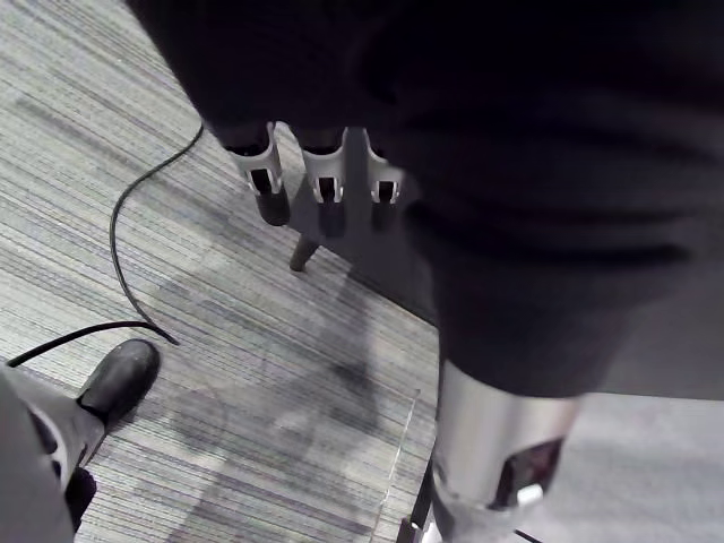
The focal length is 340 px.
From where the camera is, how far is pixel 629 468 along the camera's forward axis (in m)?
0.408

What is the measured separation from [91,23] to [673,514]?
3.505ft

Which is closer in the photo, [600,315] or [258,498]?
[600,315]

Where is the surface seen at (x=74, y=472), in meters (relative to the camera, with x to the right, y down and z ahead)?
(-0.308, 0.195, 0.349)

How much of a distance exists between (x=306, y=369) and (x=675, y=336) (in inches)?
20.41

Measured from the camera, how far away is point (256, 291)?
61.1 centimetres

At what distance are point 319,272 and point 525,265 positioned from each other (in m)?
0.629

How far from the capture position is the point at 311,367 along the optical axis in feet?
2.069

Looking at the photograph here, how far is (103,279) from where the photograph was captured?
518 millimetres

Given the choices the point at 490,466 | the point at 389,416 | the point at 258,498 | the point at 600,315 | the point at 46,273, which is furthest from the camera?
the point at 389,416

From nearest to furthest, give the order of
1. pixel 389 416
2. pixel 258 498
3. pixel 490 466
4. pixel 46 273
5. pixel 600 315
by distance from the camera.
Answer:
pixel 600 315
pixel 490 466
pixel 46 273
pixel 258 498
pixel 389 416

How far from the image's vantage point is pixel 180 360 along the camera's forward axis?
544 mm

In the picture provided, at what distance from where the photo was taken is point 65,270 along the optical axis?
0.500 meters

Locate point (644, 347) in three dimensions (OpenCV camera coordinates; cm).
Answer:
(26.5, 6.3, 33.5)

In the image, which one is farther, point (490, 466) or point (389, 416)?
point (389, 416)

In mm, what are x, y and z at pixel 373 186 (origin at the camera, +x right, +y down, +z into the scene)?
(0, -37, 130)

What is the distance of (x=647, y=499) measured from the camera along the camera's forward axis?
0.377m

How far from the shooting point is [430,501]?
2.123ft

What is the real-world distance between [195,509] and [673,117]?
2.221 ft

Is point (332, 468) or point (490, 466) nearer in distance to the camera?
point (490, 466)

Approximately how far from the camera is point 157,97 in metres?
0.596

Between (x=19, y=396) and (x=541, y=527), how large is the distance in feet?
2.005

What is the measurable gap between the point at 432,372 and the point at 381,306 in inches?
7.27
